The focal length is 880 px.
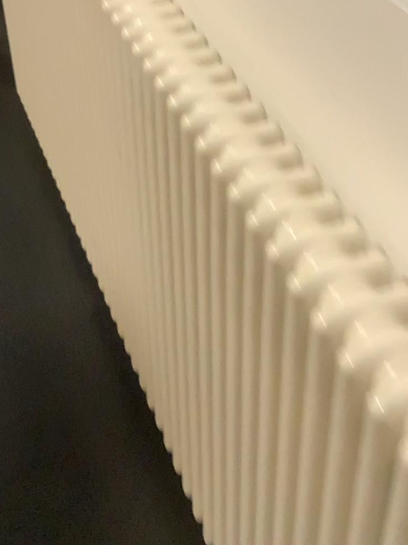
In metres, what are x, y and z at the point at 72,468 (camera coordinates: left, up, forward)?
(0.24, -0.35, 1.66)

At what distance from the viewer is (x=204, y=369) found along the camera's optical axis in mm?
1158

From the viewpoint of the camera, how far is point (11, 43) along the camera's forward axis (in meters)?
2.16

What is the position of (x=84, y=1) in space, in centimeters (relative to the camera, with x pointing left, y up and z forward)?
(17, 38, 122)

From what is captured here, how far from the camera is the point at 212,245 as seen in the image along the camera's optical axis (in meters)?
0.96

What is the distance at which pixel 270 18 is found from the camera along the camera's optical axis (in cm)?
93

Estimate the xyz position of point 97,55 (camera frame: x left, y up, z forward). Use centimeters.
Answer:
(15, 31, 125)

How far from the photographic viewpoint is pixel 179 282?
115 centimetres

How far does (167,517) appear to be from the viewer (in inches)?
61.9

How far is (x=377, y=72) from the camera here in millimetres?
748

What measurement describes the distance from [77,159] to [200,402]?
591mm

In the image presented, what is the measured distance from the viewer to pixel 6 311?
1.94 meters

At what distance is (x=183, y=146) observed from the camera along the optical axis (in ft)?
3.16
